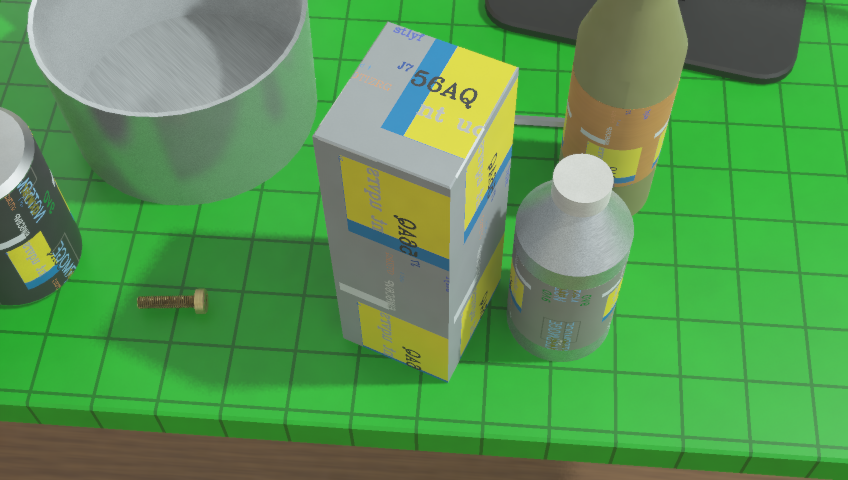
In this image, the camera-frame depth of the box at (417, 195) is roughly 525 millimeters.
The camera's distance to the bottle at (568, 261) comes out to 597 millimeters.
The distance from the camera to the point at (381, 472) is 1473 millimeters.
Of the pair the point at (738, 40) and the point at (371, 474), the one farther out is the point at (371, 474).
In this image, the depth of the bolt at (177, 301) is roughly 698 millimeters.
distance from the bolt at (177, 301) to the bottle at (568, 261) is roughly 245 millimeters
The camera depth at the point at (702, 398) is 671 millimeters.
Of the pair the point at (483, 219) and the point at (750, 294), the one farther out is the point at (750, 294).
